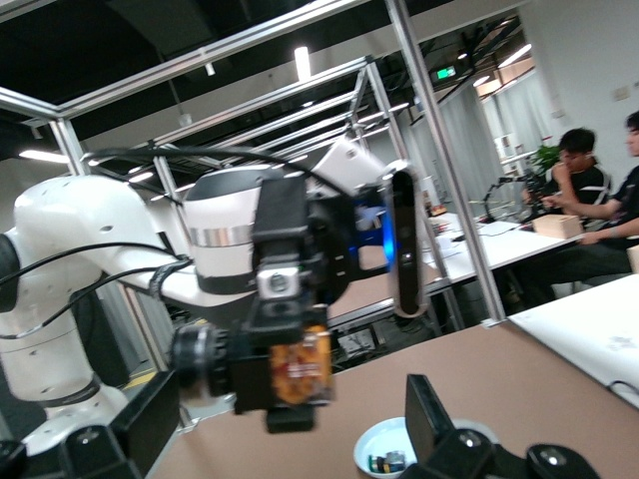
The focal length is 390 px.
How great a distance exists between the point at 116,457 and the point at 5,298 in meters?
0.61

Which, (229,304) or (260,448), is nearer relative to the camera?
(229,304)

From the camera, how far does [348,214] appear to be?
0.914 ft

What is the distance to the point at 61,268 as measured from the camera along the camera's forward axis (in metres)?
0.58

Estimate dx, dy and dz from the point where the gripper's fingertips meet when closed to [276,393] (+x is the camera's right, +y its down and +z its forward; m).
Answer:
(-0.011, 0.012, 0.018)

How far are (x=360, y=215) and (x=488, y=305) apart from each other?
120.7 cm

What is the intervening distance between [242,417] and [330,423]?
372 mm

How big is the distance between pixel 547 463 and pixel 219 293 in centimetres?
33.7

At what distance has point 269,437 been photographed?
3.651 feet

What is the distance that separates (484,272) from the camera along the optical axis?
51.65 inches

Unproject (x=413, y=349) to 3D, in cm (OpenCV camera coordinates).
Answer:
(31.6, 37.4, 132.6)

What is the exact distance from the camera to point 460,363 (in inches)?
44.70

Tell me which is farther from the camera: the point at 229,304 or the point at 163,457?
the point at 163,457

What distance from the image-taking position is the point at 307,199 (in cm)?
24.7

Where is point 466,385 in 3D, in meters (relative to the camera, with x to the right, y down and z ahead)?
(0.385, 0.385, 1.022)

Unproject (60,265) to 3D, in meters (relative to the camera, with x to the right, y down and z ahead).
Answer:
(-0.396, 0.038, 0.580)

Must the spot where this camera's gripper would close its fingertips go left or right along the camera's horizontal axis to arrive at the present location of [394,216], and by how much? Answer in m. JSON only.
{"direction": "right", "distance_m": 0.060}

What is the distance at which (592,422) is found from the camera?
75.6 cm

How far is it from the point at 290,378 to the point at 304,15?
4.272 ft

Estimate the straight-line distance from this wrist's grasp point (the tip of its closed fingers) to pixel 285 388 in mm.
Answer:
21

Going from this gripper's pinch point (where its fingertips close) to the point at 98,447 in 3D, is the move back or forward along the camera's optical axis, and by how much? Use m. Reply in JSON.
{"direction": "back", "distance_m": 0.063}

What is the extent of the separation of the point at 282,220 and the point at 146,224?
0.41m

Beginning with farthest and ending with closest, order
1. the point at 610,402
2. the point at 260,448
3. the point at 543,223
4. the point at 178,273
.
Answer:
the point at 543,223
the point at 260,448
the point at 610,402
the point at 178,273

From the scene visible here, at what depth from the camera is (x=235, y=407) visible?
0.601 feet

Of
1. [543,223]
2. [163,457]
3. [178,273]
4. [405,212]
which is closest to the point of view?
[405,212]

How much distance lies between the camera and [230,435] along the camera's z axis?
119.7 cm

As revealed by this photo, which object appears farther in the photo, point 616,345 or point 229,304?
point 616,345
